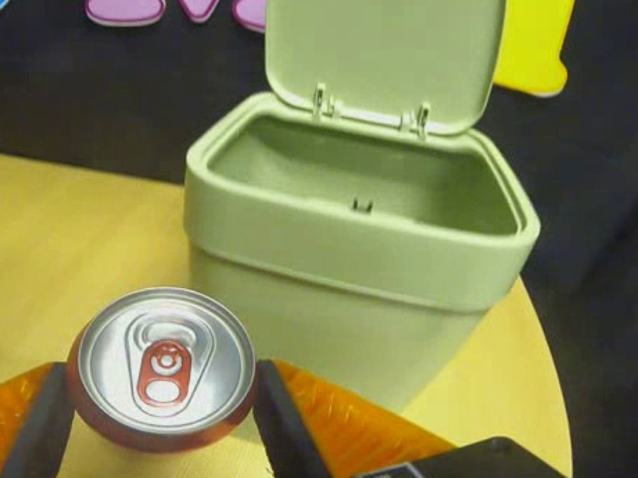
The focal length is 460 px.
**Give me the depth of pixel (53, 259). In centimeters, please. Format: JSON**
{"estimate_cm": 51.3}

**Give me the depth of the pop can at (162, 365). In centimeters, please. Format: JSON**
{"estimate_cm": 12.5}

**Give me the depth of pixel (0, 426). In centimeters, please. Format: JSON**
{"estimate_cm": 8.5}

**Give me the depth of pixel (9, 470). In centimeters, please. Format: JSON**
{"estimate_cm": 6.9}

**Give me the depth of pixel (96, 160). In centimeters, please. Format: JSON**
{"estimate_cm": 68.5}

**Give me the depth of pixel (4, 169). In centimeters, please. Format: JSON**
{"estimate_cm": 67.2}

